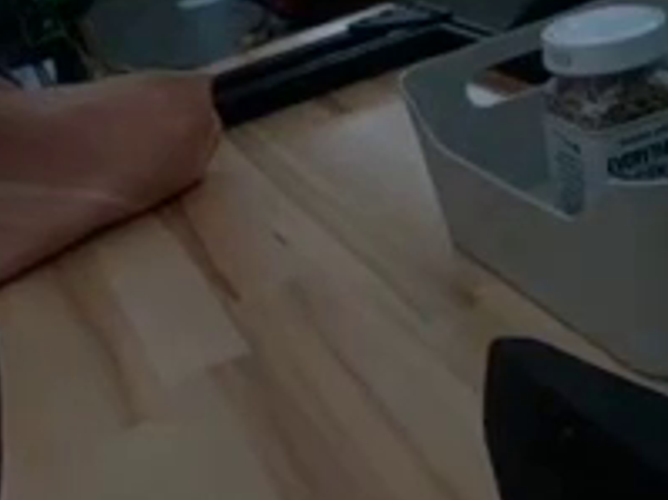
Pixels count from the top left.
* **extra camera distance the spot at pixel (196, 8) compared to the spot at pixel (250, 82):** 2.559 m
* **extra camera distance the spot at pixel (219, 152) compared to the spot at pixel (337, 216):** 0.128 m
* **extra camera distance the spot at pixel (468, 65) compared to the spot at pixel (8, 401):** 0.077 m
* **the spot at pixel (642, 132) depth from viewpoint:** 0.419 m
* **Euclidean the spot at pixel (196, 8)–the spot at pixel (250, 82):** 2.662 m
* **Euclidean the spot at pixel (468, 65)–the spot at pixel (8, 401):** 0.277 m
